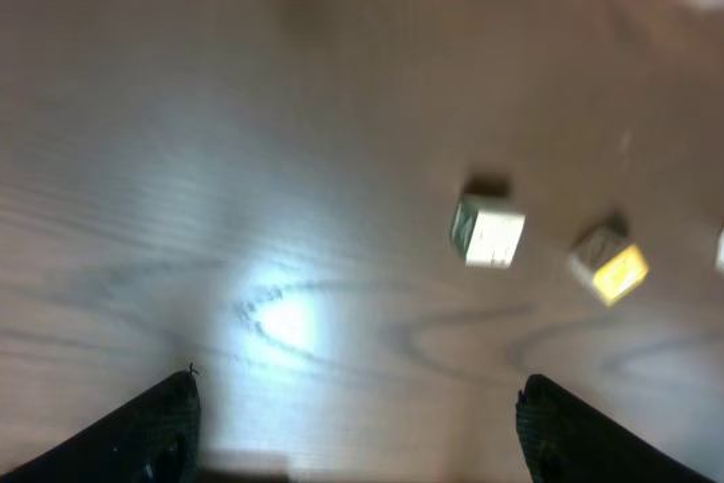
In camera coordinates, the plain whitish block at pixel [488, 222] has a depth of 25 cm.
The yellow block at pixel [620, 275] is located 25 cm from the end effector's fingertips.
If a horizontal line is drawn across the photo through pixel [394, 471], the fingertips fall above it.
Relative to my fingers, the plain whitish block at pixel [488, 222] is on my right.
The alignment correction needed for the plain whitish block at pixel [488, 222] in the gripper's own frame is 7 cm right and 3 cm down.
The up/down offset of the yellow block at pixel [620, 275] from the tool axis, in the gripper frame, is 7 cm down.
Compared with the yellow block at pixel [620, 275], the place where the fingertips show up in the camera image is lower.
